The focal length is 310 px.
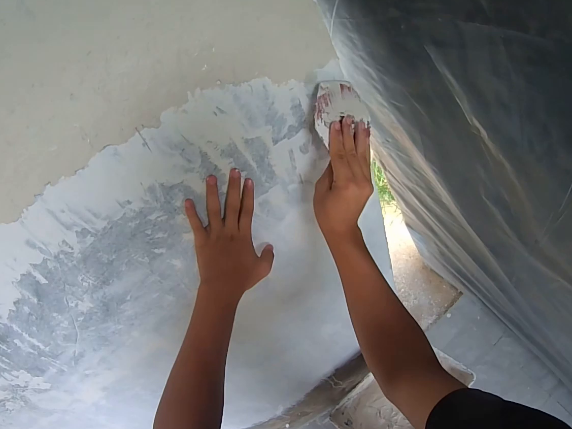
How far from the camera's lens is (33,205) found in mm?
284

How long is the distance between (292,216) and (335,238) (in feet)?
0.366

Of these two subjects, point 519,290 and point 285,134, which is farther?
point 519,290

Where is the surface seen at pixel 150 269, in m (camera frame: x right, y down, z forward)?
(-0.191, 0.080, 0.408)

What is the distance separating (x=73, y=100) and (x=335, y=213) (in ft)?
1.110

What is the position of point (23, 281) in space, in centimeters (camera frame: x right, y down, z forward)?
(-36.4, 10.1, 31.3)

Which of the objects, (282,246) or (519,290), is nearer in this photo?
(282,246)

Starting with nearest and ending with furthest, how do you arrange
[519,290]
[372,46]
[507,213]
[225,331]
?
[225,331] → [372,46] → [507,213] → [519,290]

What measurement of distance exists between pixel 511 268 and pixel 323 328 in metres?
0.526

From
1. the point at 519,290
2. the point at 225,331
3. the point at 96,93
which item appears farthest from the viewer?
the point at 519,290

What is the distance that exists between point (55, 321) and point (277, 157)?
0.431 m

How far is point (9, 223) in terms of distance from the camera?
275 mm

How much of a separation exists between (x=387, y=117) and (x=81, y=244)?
0.617 metres

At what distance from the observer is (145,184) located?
1.154 ft

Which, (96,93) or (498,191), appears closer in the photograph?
(96,93)

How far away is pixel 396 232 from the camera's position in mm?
1762

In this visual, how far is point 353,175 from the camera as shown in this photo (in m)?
0.377

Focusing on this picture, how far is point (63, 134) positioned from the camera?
27.2 centimetres

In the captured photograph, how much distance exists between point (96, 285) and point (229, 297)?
0.199 meters

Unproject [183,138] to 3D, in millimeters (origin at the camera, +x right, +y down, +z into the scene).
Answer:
(-122, -90, 348)

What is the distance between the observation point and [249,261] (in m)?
0.412

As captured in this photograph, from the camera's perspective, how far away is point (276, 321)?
609 millimetres

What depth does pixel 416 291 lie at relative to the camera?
143.4 centimetres
